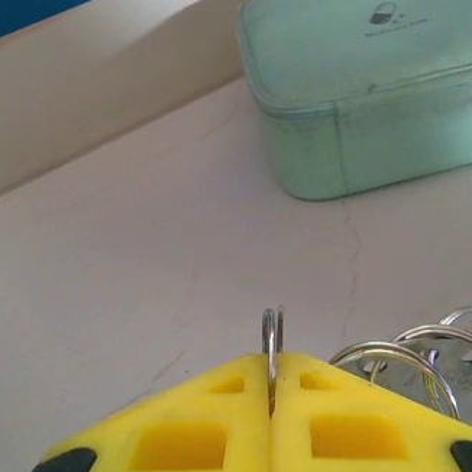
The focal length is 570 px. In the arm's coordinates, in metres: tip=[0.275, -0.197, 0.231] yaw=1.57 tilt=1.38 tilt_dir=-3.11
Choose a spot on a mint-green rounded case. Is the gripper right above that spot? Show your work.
Mint-green rounded case: at (429, 61)
Going straight down, the gripper lands: below the image
Offset right in the image ≈ 0.095 m
Offset up in the image ≈ 0.326 m
Image right, in the arm's axes = (cos(yaw), sin(yaw)) = (cos(1.57), sin(1.57)) = (0.001, 1.000)
Image up, in the arm's axes = (-sin(yaw), cos(yaw)) = (-1.000, 0.001)
Move = offset right × image right + offset up × image up = 0.095 × (0.001, 1.000) + 0.326 × (-1.000, 0.001) = (-0.326, 0.095) m
New position = tip + move = (0.275, -0.197) + (-0.326, 0.095) = (-0.051, -0.102) m
Distance to move = √((-0.326)² + 0.095²) = 0.340 m
Lined up (within 0.02 m)? 0.340 ≥ 0.02, so no
